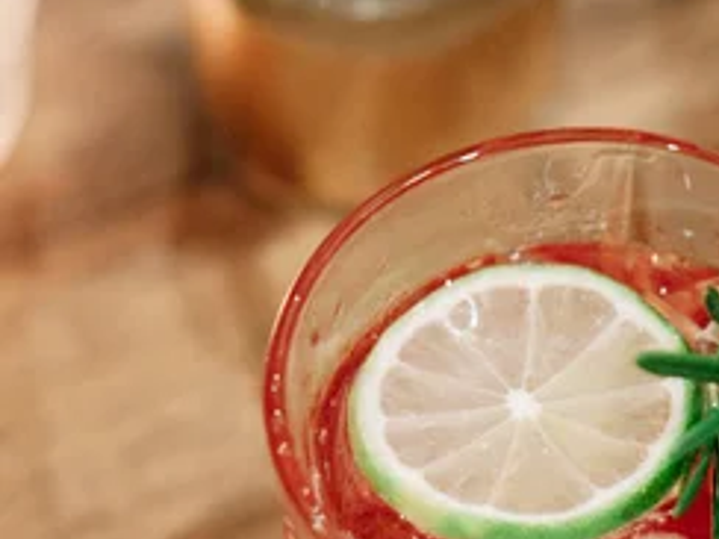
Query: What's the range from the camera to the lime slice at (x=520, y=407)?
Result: 47.0 centimetres.
